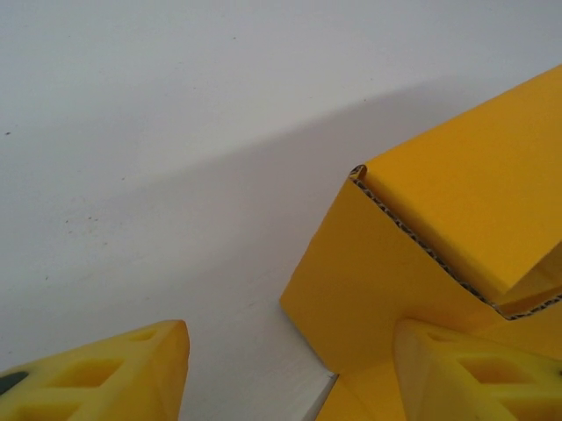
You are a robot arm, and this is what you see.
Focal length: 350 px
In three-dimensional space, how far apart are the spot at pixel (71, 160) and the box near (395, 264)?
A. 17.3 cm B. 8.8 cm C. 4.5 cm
A.
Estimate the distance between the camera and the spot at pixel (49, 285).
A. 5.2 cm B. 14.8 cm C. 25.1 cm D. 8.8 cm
B.
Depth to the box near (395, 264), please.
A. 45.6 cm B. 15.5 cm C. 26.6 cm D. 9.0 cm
D.
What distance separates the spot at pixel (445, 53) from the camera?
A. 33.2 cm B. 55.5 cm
A.
